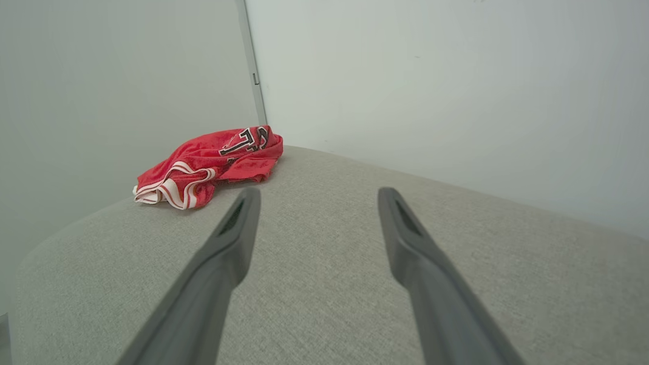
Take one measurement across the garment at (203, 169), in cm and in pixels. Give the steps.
Real span ≈ 25.5 cm
Opposite edges: (134, 199), (281, 136)
Span in pixels = √((281 − 134)² + (199 − 136)²) = 160 px
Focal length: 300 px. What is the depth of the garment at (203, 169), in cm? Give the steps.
Distance from the camera = focal length × real span ÷ span in pixels = 300 × 25.5 ÷ 160 = 47.8 cm
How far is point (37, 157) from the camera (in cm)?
62.7
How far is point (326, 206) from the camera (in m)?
0.387
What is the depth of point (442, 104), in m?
0.575
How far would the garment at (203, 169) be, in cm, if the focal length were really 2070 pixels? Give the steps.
Distance from the camera = focal length × real span ÷ span in pixels = 2070 × 25.5 ÷ 160 = 329.9 cm
